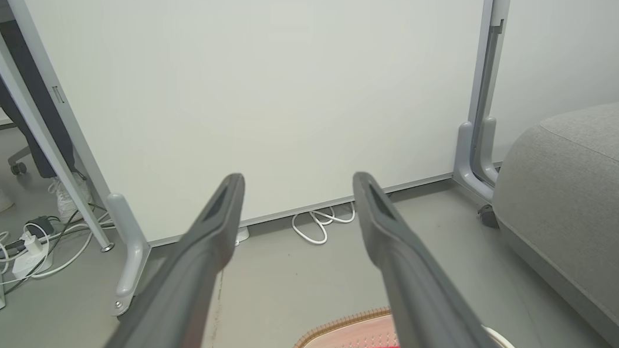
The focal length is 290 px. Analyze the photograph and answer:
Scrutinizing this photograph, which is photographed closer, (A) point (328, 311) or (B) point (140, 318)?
(B) point (140, 318)

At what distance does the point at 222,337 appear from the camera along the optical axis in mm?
614

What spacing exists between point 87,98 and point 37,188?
1223mm

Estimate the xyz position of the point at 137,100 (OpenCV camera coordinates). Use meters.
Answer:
(-0.372, -0.160, 0.603)

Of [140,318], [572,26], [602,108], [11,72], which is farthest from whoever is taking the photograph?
[572,26]

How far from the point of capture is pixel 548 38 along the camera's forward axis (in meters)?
0.739

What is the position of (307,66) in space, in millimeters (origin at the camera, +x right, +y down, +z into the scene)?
(-3, -247, 644)

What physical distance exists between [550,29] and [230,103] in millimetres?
859

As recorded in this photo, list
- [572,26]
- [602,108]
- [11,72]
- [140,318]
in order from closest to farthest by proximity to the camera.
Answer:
[140,318] < [602,108] < [11,72] < [572,26]

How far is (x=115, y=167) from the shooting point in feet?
2.178

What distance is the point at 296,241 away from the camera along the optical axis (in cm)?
83.3

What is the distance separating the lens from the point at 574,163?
0.463 m

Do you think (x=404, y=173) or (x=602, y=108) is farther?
(x=404, y=173)

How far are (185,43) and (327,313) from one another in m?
0.646

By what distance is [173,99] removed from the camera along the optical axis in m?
0.617

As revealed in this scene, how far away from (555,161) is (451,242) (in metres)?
0.340

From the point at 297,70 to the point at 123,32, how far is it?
35.8 cm

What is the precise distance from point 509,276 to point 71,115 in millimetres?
1030

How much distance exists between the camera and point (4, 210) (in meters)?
1.228

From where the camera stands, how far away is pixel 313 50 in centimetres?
63.0

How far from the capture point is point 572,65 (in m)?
0.797

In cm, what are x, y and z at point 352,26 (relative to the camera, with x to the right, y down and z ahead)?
(9.6, -33.1, 62.2)

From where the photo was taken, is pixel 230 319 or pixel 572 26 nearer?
pixel 230 319
